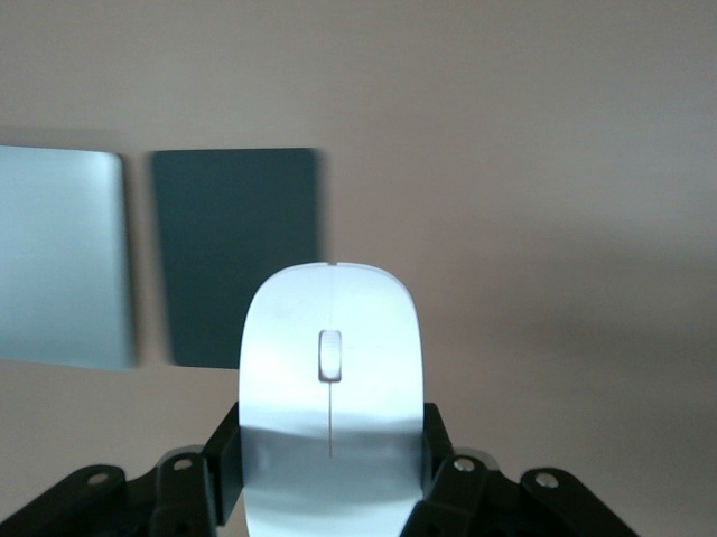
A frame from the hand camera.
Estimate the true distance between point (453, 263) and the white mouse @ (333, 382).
26 cm
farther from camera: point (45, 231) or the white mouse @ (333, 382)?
point (45, 231)
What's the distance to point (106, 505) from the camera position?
10 cm
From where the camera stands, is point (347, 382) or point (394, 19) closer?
point (347, 382)
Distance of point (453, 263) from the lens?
38 cm
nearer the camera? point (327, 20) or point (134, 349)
point (327, 20)
